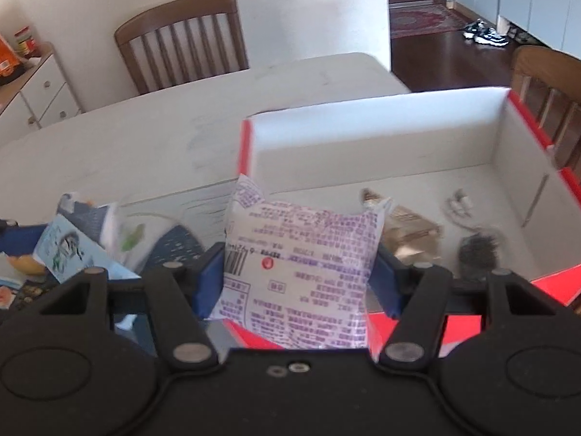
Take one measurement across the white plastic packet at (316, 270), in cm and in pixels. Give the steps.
Physical size ≈ 5.1 cm
Edge pixels: (225, 257), (369, 278)
Size in the image = √((369 − 225)² + (278 − 257)²) = 146 px
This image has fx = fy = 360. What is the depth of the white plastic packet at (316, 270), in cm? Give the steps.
Depth = focal length × physical size / size in the image = 360 × 5.1 / 146 = 12.6 cm
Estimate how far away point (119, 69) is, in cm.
120.9
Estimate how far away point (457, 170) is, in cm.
39.3
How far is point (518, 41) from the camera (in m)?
2.08
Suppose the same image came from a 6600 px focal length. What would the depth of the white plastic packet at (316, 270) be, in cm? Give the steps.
Depth = focal length × physical size / size in the image = 6600 × 5.1 / 146 = 230.5 cm
